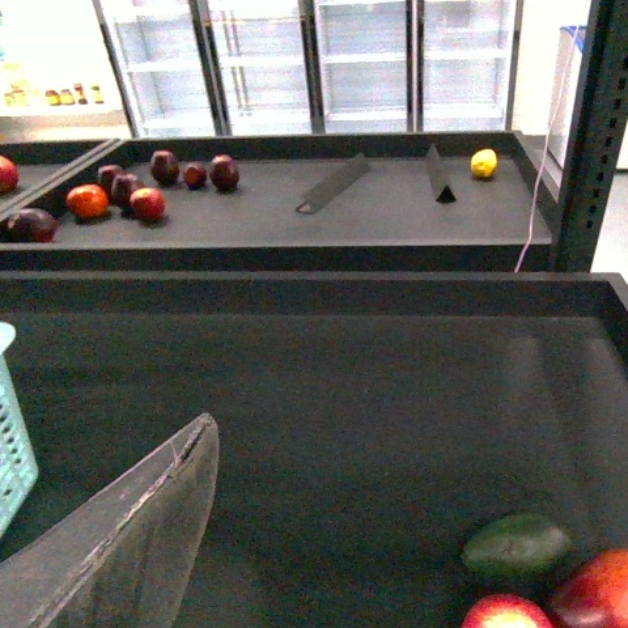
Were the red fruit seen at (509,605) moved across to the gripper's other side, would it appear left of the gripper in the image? Yes
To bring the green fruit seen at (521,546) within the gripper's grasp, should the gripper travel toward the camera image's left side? No
